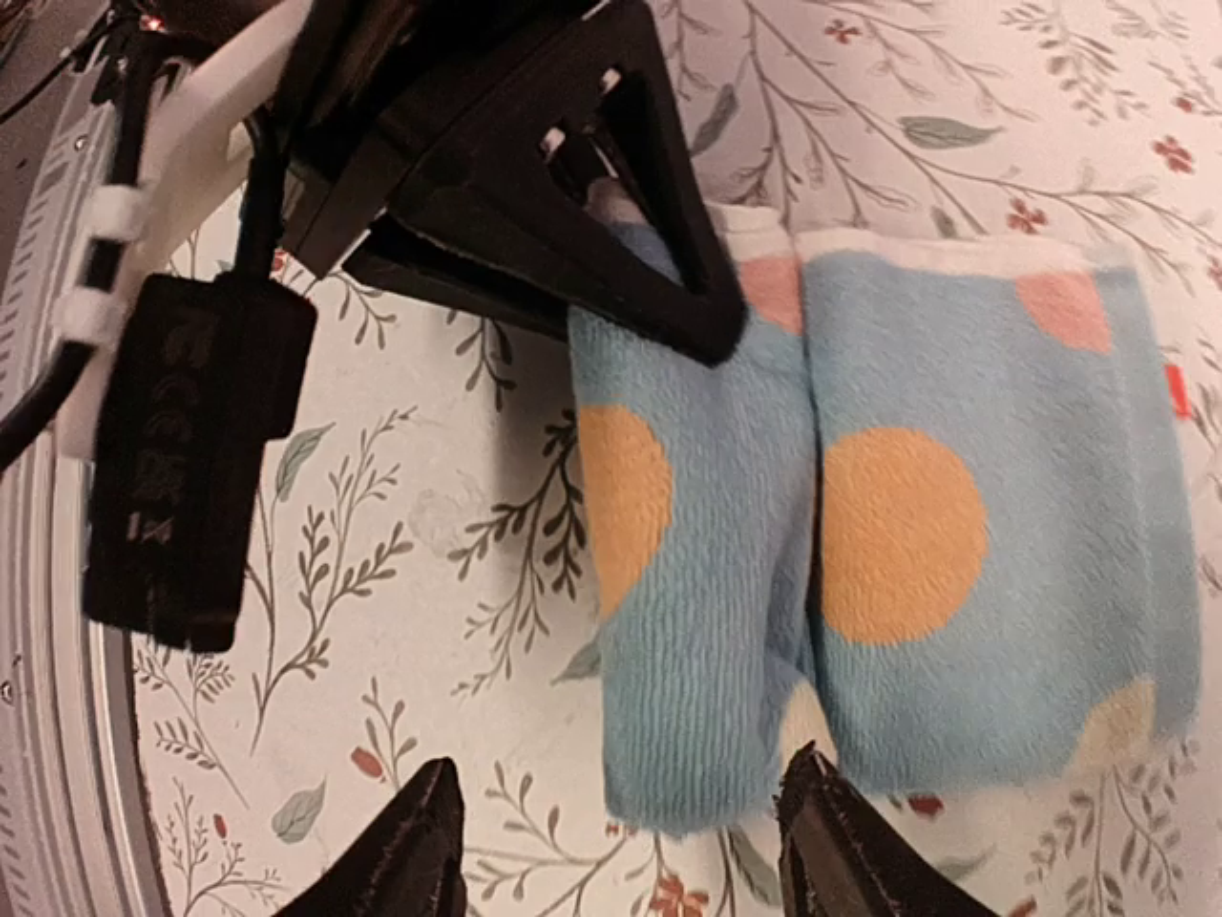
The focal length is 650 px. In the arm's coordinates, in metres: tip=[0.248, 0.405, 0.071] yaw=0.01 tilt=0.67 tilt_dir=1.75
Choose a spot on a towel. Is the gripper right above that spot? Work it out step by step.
Towel: at (936, 411)
Spot straight below the gripper: (632, 765)
Error right in the picture ~ 0.069 m
Error up in the picture ~ 0.067 m
Picture right, in the arm's axes = (cos(yaw), sin(yaw)) = (cos(0.01), sin(0.01)) = (1.000, 0.010)
Picture up, in the arm's axes = (-sin(yaw), cos(yaw)) = (-0.010, 1.000)
Move = error right * picture right + error up * picture up = 0.069 * (1.000, 0.010) + 0.067 * (-0.010, 1.000) = (0.068, 0.068) m
Target = tip + move = (0.248, 0.405) + (0.068, 0.068) = (0.316, 0.473) m
Distance to move = sqrt(0.068**2 + 0.068**2) = 0.096 m
Lined up (within 0.02 m)? 0.096 >= 0.02, so no
